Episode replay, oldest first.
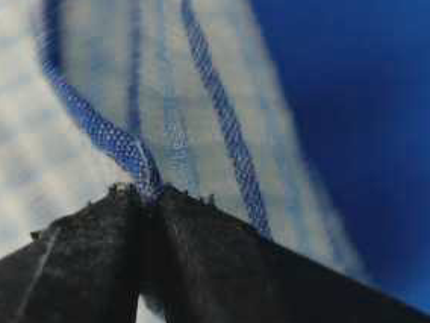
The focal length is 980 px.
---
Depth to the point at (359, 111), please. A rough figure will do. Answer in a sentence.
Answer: The depth of the point at (359, 111) is 258 mm.
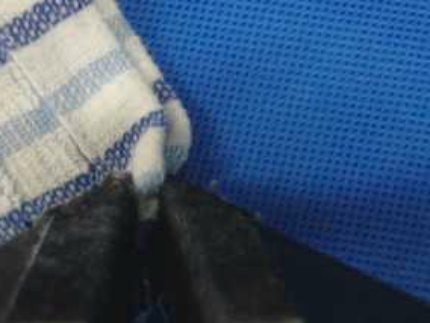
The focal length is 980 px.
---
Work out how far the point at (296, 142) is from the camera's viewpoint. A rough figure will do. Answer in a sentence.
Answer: The estimated depth of the point at (296, 142) from the camera is 166 mm.
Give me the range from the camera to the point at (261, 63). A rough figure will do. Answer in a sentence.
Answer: The point at (261, 63) is at a depth of 168 mm.
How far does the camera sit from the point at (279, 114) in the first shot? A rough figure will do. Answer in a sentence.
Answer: Looking through the camera, the point at (279, 114) in the first shot is about 259 mm away.
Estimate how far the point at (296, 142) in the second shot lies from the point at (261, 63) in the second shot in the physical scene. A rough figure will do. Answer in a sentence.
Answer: The vector from the point at (261, 63) in the second shot to the point at (296, 142) in the second shot has a length of 15 mm.
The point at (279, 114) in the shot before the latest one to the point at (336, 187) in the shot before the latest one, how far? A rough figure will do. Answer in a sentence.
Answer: The real-world distance between the point at (279, 114) in the shot before the latest one and the point at (336, 187) in the shot before the latest one is approximately 24 mm.
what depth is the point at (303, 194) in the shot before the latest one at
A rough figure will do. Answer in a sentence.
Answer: The z-distance from the camera to the point at (303, 194) in the shot before the latest one is 253 mm.
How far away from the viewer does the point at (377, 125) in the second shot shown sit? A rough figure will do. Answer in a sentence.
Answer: The depth of the point at (377, 125) in the second shot shown is 167 mm.
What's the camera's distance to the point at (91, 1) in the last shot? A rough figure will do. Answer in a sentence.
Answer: The camera's distance to the point at (91, 1) in the last shot comes out to 171 mm.
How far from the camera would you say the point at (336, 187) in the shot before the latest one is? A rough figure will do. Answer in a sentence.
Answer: Along the camera's viewing axis, the point at (336, 187) in the shot before the latest one is 255 mm out.
